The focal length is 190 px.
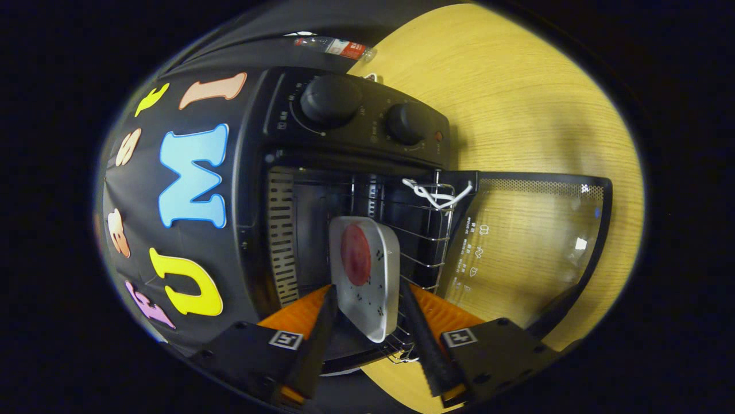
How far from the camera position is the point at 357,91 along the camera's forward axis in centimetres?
8.9

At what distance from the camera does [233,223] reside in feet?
0.278

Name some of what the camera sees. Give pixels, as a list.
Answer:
- wire rack (428, 241)
- toaster oven (344, 172)
- plastic bottle (339, 47)
- white cord (439, 199)
- glass door (534, 241)
- grey tray (367, 276)

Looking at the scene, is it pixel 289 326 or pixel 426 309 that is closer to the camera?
pixel 289 326

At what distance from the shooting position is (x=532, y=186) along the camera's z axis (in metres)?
0.113

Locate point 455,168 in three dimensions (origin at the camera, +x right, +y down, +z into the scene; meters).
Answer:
(0.087, -0.055, 0.180)

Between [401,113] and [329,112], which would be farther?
[401,113]

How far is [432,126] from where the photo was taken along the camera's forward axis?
0.437 ft

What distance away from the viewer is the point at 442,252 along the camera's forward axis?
0.497 feet

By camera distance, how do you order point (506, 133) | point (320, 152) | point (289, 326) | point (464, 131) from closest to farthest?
point (289, 326)
point (320, 152)
point (506, 133)
point (464, 131)

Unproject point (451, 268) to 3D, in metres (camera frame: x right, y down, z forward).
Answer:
(0.086, 0.067, 0.185)

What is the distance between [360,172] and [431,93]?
0.183m

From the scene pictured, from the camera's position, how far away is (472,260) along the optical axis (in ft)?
0.540

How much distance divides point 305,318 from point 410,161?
0.142 m

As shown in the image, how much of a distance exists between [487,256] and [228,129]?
2.363ft

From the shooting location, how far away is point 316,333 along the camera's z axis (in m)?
0.074

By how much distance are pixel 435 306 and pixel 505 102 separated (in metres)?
0.213

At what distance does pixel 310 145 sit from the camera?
94 mm
